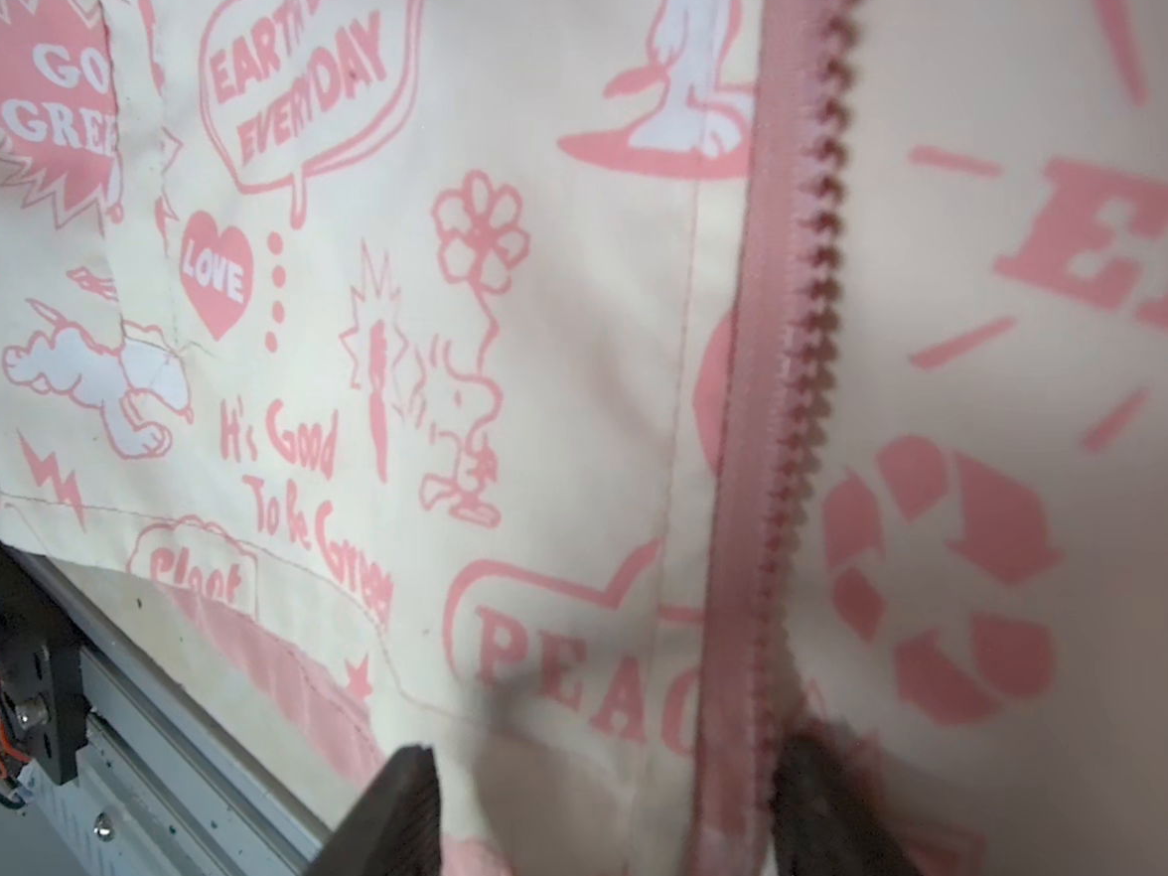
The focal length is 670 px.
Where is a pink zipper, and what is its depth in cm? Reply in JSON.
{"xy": [761, 341], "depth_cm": 8.2}
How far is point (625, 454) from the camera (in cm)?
9.3
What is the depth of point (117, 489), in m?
0.185
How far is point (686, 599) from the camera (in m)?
0.094
